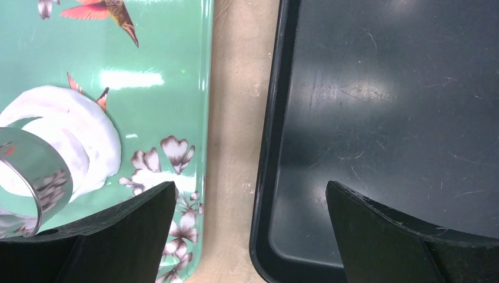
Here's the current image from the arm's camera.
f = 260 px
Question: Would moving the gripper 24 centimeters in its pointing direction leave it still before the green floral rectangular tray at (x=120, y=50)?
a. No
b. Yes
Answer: a

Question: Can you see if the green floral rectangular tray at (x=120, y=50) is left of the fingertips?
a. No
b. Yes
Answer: b

